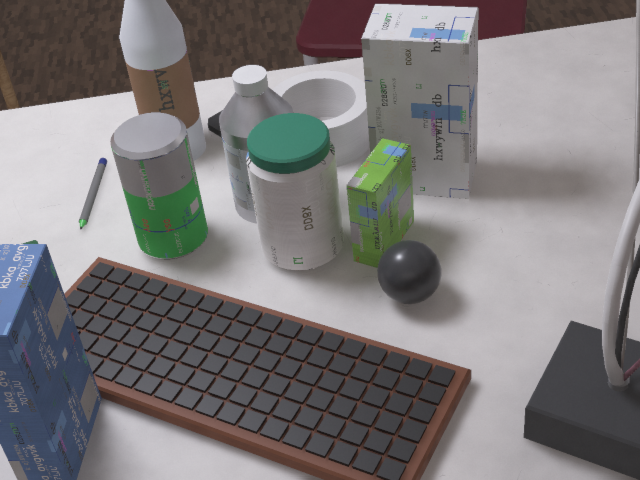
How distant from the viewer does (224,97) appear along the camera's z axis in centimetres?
114.8

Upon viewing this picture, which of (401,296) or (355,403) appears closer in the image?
(355,403)

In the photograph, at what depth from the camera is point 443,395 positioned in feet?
2.587

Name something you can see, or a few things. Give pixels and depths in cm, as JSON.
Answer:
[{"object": "can", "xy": [160, 184], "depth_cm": 89.4}, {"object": "ball", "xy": [409, 272], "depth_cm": 84.8}]

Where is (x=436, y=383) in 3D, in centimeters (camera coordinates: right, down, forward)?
(8.9, 10.9, 79.7)

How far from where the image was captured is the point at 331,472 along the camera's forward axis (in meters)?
0.747

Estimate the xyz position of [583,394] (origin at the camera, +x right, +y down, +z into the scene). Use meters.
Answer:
(0.188, 0.110, 0.748)

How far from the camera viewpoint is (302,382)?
81.1cm

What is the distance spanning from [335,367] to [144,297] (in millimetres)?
188

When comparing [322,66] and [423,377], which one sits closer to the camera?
[423,377]

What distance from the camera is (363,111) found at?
101.9 cm

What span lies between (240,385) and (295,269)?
0.474ft

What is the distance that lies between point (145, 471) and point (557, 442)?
0.303 m

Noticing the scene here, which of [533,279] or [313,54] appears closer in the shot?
[533,279]

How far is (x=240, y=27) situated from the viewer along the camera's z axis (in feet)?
9.883

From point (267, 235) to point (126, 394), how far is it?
186 millimetres

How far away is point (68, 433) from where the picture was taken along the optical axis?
0.763 m

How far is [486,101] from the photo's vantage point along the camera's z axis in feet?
3.594
